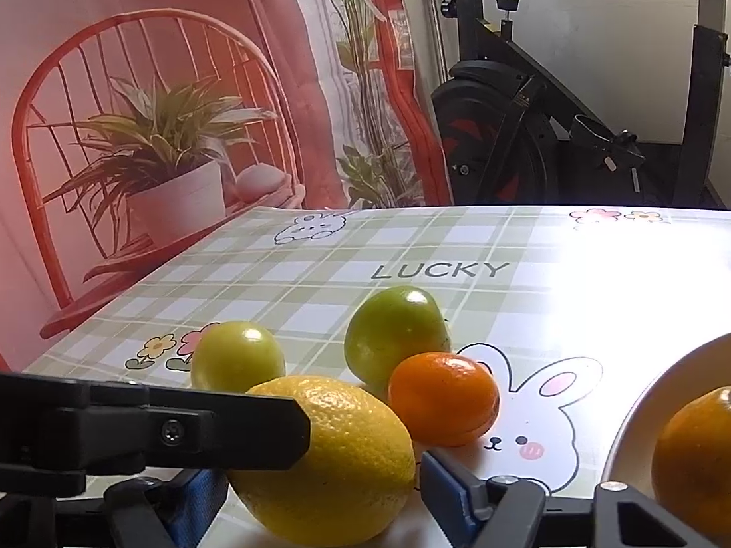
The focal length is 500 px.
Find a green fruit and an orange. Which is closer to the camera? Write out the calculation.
Green fruit: pixel (397, 324), depth ≈ 20.7 cm
Orange: pixel (445, 399), depth ≈ 17.5 cm
Compare the depths: 17.5 < 20.7
Closer to the camera: orange
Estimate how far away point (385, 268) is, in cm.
34.6
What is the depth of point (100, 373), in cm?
33.2
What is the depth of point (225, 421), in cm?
11.0
